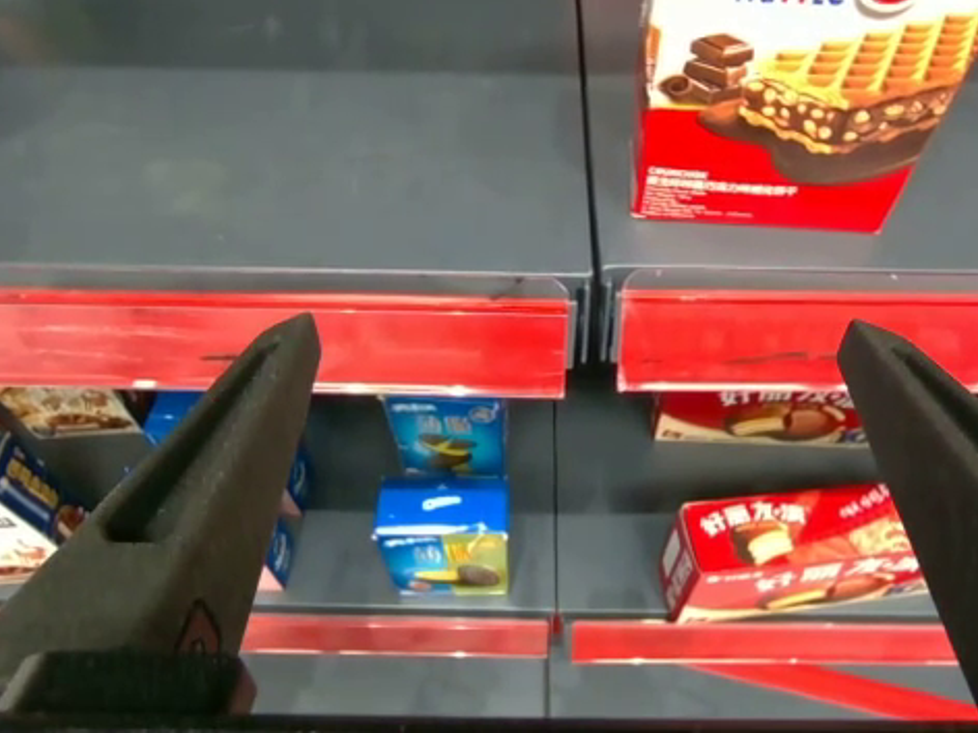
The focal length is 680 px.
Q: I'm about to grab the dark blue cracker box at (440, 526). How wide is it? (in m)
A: The dark blue cracker box at (440, 526) has a width of 0.095 metres.
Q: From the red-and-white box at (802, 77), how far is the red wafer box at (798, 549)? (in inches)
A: As the crow flies, the red-and-white box at (802, 77) to the red wafer box at (798, 549) is 14.8 inches.
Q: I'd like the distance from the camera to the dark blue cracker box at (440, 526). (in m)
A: The range from the camera to the dark blue cracker box at (440, 526) is 0.485 metres.
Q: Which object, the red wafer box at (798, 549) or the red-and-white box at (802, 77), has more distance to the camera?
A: In terms of distance to the camera, between the red wafer box at (798, 549) and the red-and-white box at (802, 77) the larger belongs to the red wafer box.
